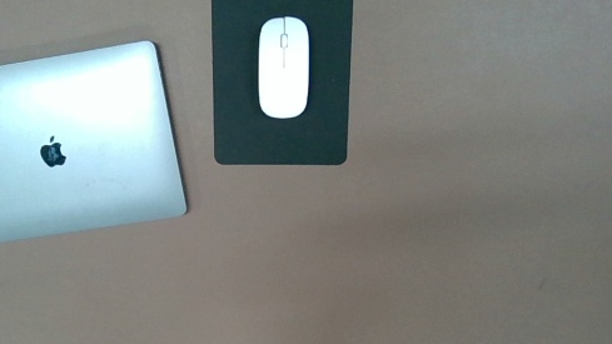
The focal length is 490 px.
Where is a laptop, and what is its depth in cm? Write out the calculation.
Position in the image: (51, 145)
Opposite edges: (33, 61), (62, 232)
Size in pixels = sqrt((62 - 33)^2 + (232 - 61)^2) = 173 px
Actual size: about 21.1 cm
Distance = focal length * actual size / size in pixels = 490 * 21.1 / 173 = 59.8 cm
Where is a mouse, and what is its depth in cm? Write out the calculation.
Position in the image: (284, 35)
Opposite edges: (283, 16), (283, 118)
Size in pixels = 118 - 16 = 102 px
Actual size: about 11.4 cm
Distance = focal length * actual size / size in pixels = 490 * 11.4 / 102 = 54.8 cm
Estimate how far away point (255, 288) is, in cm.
64.8
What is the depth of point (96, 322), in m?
0.662
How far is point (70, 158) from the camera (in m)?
0.598
